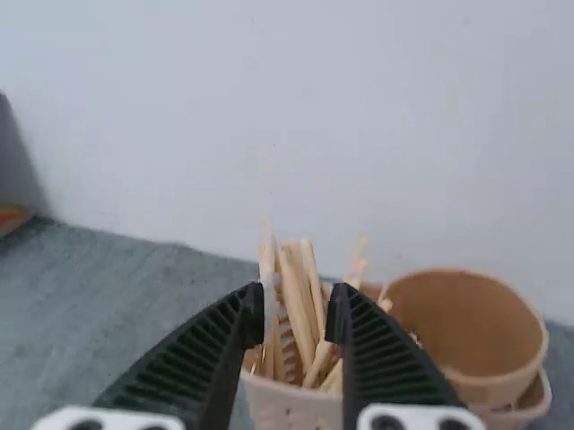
In terms of distance to the camera, between the cups at <466, 331> and the surface at <552, 125> the larger belongs to the surface at <552, 125>.
Between the surface at <54, 248> and the surface at <413, 275>, the greater distance from the camera belongs to the surface at <54, 248>.
The camera sees the surface at <216, 107> at a depth of 14.9 inches.
The image puts the surface at <12, 372> at a depth of 14.3 inches.
The surface at <286, 408> is at a depth of 7.9 inches.
Seen from the camera, the surface at <536, 296> lies at a depth of 15.7 inches.
